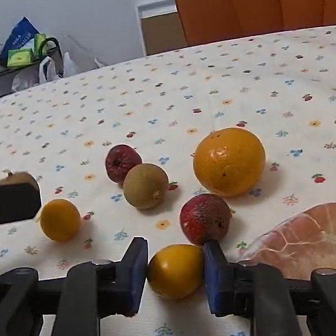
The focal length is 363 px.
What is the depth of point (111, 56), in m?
1.913
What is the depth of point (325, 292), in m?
0.078
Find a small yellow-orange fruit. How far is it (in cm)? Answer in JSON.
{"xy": [175, 271], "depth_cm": 12.9}
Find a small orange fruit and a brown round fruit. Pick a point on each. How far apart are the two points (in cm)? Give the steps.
Small orange fruit: pixel (60, 220), depth ≈ 20.2 cm
Brown round fruit: pixel (146, 186), depth ≈ 20.7 cm
Offset in the image plane ≈ 5.5 cm
Depth offset = 20.7 - 20.2 = 0.5 cm
Total distance = sqrt(offset in the image plane^2 + depth offset^2) = sqrt(5.5^2 + 0.5^2) = 5.5 cm
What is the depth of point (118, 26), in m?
1.808
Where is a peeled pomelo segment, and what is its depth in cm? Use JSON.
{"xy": [323, 238], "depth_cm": 14.5}
